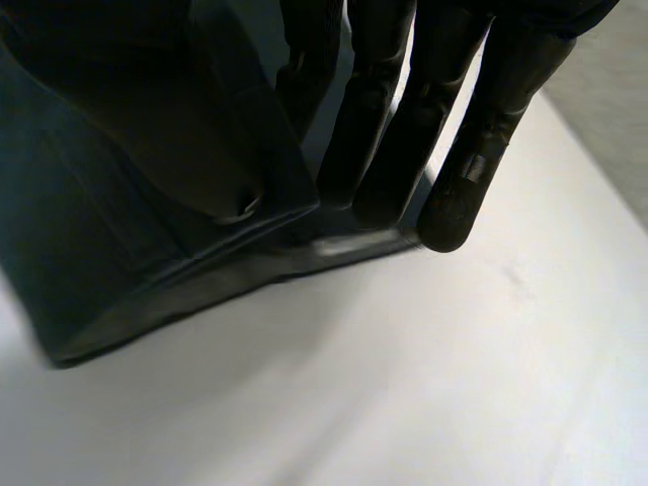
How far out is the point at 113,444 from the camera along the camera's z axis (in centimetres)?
16.4

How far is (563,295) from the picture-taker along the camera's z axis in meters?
0.385

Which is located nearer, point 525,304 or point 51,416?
point 51,416

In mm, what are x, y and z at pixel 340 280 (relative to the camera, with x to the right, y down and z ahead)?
(13, 27, 260)

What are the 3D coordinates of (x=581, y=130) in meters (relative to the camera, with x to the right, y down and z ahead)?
(0.403, -0.169, 0.610)

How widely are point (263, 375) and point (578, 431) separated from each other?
0.268 m

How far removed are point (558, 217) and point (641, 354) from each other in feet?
0.542

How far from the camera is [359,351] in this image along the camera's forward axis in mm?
244

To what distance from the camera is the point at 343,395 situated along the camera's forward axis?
0.225 meters

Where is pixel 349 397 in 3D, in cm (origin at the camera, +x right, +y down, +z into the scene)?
(1.7, 9.0, 22.7)

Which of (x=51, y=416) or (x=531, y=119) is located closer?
(x=51, y=416)

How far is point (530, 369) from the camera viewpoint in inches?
12.37

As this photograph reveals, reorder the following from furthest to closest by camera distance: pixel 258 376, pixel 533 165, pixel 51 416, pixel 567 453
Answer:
pixel 533 165, pixel 567 453, pixel 258 376, pixel 51 416

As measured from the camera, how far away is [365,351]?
246 mm

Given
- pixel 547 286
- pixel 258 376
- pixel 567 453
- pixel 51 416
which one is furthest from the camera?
pixel 547 286

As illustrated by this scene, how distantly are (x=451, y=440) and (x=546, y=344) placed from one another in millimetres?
147

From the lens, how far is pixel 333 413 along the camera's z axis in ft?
0.714

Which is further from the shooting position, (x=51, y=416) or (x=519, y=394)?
(x=519, y=394)

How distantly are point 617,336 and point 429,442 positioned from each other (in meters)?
0.290

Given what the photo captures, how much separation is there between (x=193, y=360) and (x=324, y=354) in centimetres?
7.4

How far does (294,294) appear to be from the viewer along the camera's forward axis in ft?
0.779

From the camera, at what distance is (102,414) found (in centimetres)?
16.6

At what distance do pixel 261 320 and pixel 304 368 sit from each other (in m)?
0.035
